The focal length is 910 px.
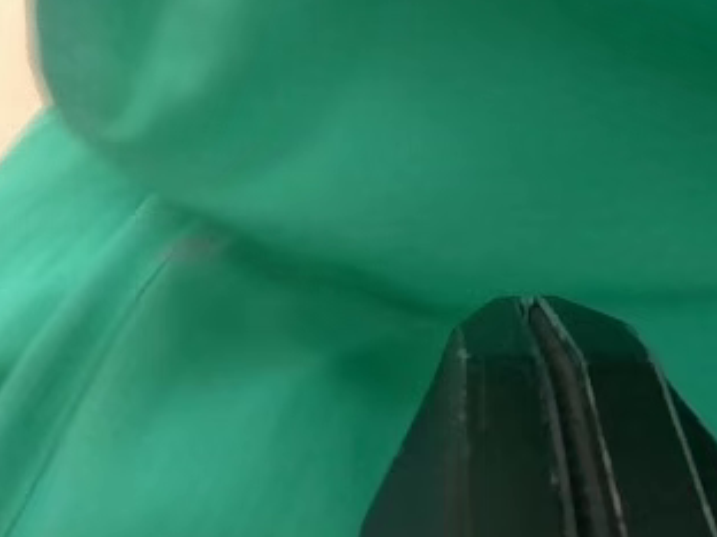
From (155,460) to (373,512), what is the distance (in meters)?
0.042

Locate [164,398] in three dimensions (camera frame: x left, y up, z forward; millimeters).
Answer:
(23, -15, 110)

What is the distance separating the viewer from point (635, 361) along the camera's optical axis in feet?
0.244

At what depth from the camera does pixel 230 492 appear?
4.07 inches

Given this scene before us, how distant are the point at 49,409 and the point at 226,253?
28 mm

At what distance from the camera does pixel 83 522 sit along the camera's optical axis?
106 mm

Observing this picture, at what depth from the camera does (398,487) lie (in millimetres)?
72

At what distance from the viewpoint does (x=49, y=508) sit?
10.9cm

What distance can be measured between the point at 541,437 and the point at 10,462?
0.071 meters

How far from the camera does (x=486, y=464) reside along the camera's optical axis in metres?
0.065

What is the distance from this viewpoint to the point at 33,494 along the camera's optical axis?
110 millimetres

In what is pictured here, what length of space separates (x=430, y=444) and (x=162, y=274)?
57 millimetres

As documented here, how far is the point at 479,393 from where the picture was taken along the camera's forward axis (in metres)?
0.071

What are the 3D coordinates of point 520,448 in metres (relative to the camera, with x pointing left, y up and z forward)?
(-0.012, -0.013, 0.066)

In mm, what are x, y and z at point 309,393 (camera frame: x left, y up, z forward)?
(6, -15, 106)

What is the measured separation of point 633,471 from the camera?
64 mm
